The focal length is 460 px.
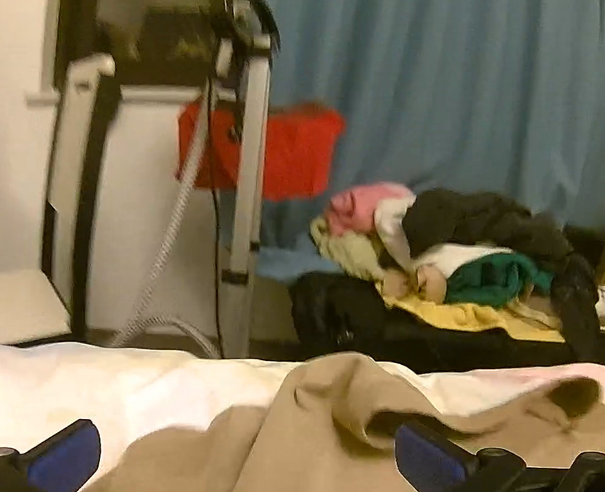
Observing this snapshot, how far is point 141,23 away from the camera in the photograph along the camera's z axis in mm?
1326

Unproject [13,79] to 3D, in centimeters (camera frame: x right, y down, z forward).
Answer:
(-89.2, -57.6, 119.4)

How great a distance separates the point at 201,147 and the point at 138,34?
0.761 metres

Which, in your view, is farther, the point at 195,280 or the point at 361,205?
the point at 195,280

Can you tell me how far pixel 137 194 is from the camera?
1338mm

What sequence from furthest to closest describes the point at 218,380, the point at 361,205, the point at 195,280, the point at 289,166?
the point at 195,280
the point at 361,205
the point at 289,166
the point at 218,380

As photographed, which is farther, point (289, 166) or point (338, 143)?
point (338, 143)

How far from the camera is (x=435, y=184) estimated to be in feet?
4.596

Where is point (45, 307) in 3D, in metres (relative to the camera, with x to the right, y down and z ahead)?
(-0.566, 0.123, 0.894)

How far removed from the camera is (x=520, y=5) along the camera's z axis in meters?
1.243

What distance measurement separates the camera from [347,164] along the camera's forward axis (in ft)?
4.385

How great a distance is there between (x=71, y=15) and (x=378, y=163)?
1.122 m

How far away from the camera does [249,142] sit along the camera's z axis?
77.1 centimetres

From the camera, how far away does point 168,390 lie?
309 mm

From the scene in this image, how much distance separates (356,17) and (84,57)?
0.872 metres

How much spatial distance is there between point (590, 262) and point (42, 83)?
2.011 m

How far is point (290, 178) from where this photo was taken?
0.979m

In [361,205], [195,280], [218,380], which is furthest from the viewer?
[195,280]

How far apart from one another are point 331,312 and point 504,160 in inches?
33.87

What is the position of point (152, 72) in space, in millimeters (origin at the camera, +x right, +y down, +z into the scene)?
(-450, -559, 1318)

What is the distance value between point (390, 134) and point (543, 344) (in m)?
0.746

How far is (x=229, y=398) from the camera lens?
1.039 ft
